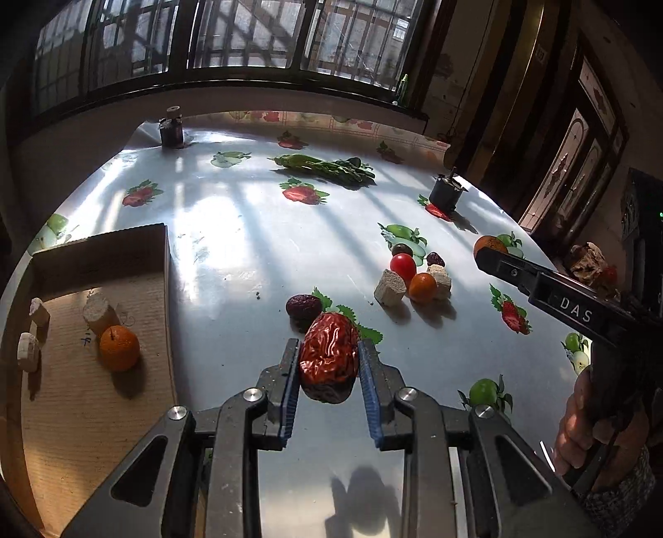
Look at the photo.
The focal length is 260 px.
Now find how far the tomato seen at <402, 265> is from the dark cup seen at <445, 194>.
The distance is about 26.7cm.
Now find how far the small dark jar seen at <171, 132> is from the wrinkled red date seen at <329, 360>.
The distance is about 60.2cm.
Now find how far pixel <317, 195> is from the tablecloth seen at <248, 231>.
The distance is about 14.0cm.
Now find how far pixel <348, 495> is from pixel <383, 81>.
The distance is about 157.8cm.
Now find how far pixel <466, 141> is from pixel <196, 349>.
The distance is about 160.8cm.
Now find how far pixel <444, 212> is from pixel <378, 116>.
The distance is about 98.2cm.
